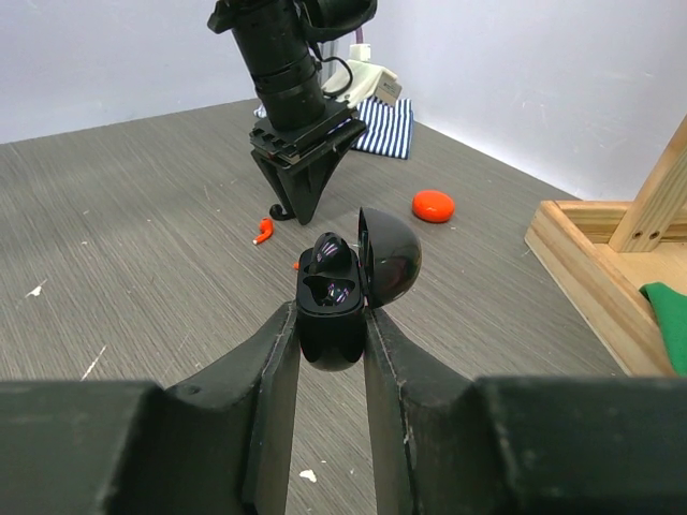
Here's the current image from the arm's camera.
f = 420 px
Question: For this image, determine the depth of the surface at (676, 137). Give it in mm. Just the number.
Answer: 391

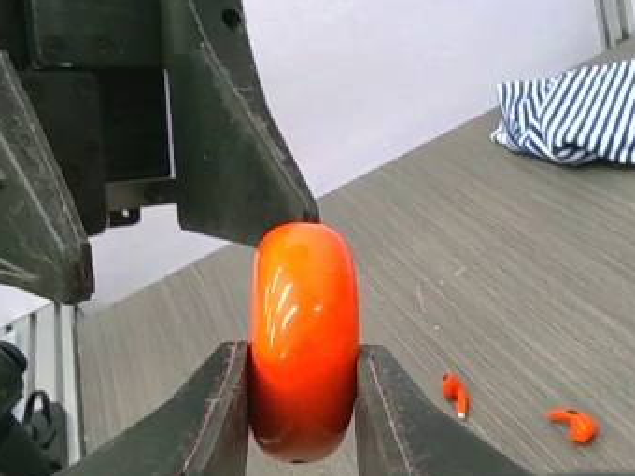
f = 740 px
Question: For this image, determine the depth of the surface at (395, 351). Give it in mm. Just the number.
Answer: 541

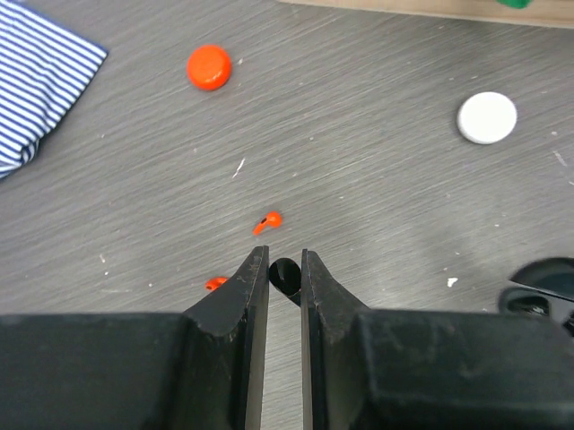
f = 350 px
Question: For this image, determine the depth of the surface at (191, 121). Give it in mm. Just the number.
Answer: 395

